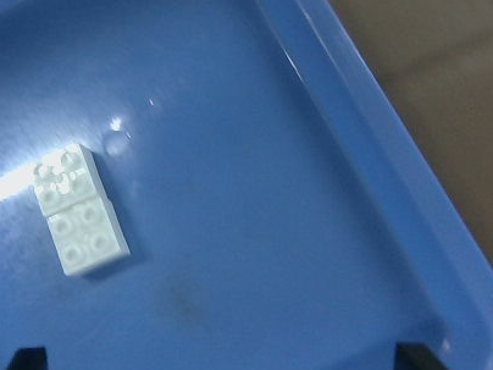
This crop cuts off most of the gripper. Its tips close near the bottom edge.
Prompt: Across and up/down, how far is the blue tray at <153, 26> from where the TCP is pointing (cm)? Use a full sentence.
Response: The lateral and vertical move bringing the gripper in line with the blue tray at <153, 26> is 2.6cm to the left and 11.3cm up.

Prompt: Tell me the distance from the camera to the blue tray at <153, 26>. I need it in cm. Tell me briefly.
Response: The camera depth at the blue tray at <153, 26> is 33.4cm.

